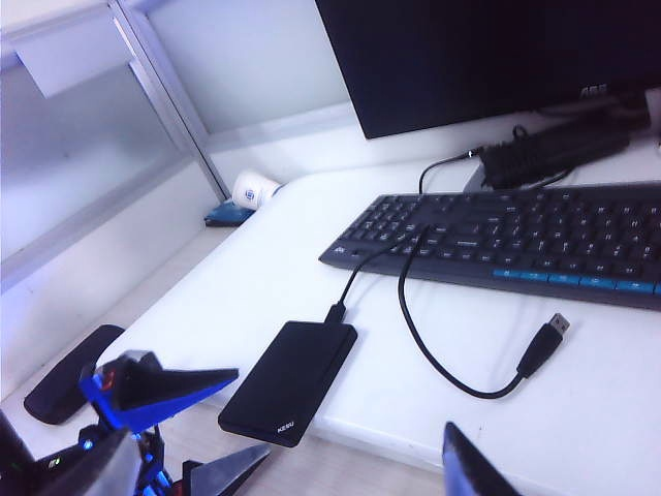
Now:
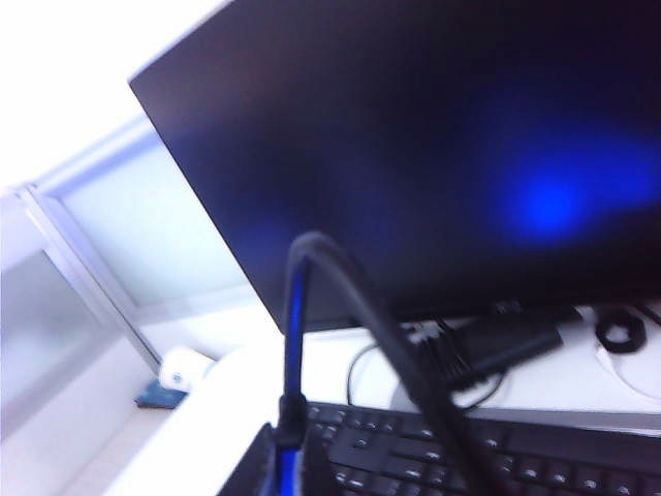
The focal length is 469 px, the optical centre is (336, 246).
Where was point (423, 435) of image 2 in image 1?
[501, 199]
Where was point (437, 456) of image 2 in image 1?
[516, 208]
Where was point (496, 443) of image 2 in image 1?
[570, 196]
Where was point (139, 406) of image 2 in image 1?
[207, 225]
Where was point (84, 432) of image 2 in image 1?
[161, 236]
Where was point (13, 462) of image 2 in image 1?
[104, 247]
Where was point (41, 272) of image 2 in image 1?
[127, 85]
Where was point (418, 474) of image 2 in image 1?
[498, 220]
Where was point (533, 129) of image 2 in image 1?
out of view
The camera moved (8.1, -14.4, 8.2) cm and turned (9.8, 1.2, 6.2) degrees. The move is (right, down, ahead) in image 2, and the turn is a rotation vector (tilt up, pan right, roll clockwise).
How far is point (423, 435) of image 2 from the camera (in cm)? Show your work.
Same point in image 1: (501, 199)
Lens distortion: small
Without the rotation = (501, 199) rotated by (-9.8, -1.2, -6.2) degrees = (488, 263)
Parallax in y = 263 - 435 = -172 px
Pixels from centre = 263 - 246 = 17 px
Depth = (focal length × move down - pixels from centre × move ahead) / parallax = (469 × (-14.4) - 17 × 8.2) / (-172) = (-6753.6 - 139.4) / (-172) = -6893 / (-172) = 40.1 cm
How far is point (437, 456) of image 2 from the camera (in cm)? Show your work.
Same point in image 1: (516, 208)
Lens distortion: small
Without the rotation = (516, 208) rotated by (-9.8, -1.2, -6.2) degrees = (504, 270)
Parallax in y = 270 - 456 = -186 px
Pixels from centre = 270 - 246 = 24 px
Depth = (focal length × move down - pixels from centre × move ahead) / parallax = (469 × (-14.4) - 24 × 8.2) / (-186) = (-6753.6 - 196.8) / (-186) = -6950.4 / (-186) = 37.4 cm
